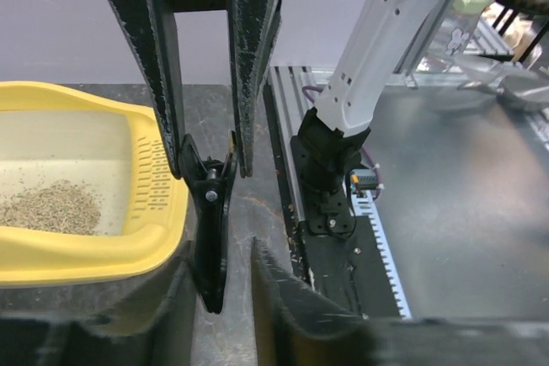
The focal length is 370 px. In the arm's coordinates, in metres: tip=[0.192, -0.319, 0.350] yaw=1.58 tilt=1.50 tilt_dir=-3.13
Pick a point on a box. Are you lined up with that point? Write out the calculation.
Box: at (18, 252)
Where the gripper would land if lowered straight down: (224, 248)
Gap right in the picture ≈ -0.216 m
Gap up in the picture ≈ 0.106 m
Picture right, in the arm's axes = (cos(yaw), sin(yaw)) = (cos(1.58), sin(1.58)) = (-0.009, 1.000)
Picture up, in the arm's axes = (-sin(yaw), cos(yaw)) = (-1.000, -0.009)
Move = gap right * picture right + gap up * picture up = -0.216 * (-0.009, 1.000) + 0.106 * (-1.000, -0.009) = (-0.104, -0.217) m
New position = tip + move = (0.192, -0.319) + (-0.104, -0.217) = (0.088, -0.536) m
Distance to move = sqrt((-0.104)^2 + (-0.217)^2) = 0.241 m
Lined up (within 0.02 m)? 0.241 >= 0.02, so no
